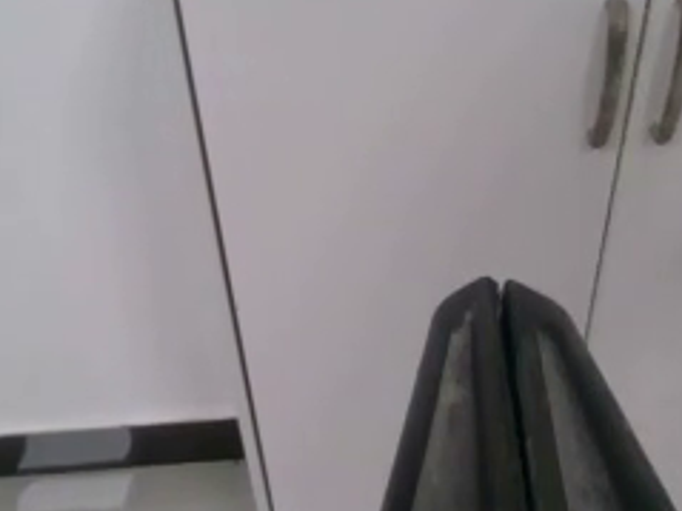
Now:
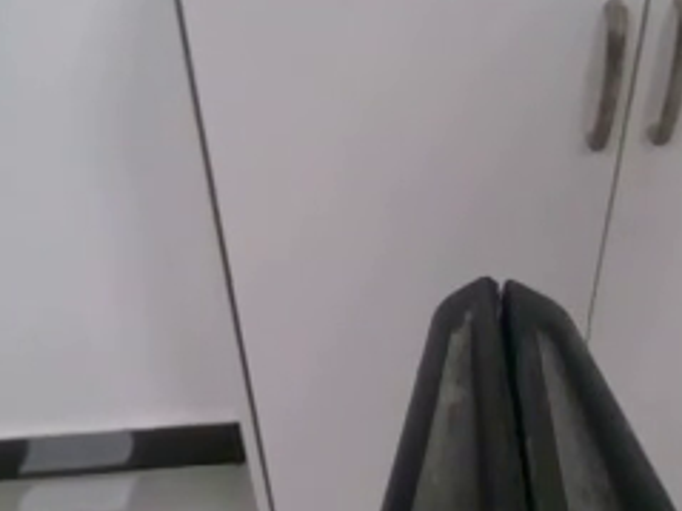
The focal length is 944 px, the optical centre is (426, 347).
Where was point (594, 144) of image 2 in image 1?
[595, 142]
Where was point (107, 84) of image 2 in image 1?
[104, 80]
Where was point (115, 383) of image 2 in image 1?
[113, 380]
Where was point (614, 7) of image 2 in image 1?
[616, 3]
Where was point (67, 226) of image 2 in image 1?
[64, 223]
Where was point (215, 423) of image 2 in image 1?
[213, 420]
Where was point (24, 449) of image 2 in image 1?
[21, 446]
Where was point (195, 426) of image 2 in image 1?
[193, 423]
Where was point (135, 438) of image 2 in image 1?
[133, 434]
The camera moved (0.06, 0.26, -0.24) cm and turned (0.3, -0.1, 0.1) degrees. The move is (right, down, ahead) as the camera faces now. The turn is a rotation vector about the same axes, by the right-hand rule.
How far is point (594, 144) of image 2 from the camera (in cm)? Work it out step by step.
In image 1: (595, 142)
Lens distortion: small
With the camera's turn undone = (595, 142) rotated by (-0.3, 0.1, -0.1) degrees = (596, 147)
Shift in y = 147 − 144 = 3 px, too small to triangulate
Estimated depth ≈ 53.5 cm
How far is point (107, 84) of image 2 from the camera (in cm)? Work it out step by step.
In image 1: (104, 80)
Lens distortion: small
With the camera's turn undone = (104, 80) rotated by (-0.3, 0.1, -0.1) degrees = (106, 86)
Shift in y = 86 − 84 = 2 px, too small to triangulate
Estimated depth ≈ 77.2 cm
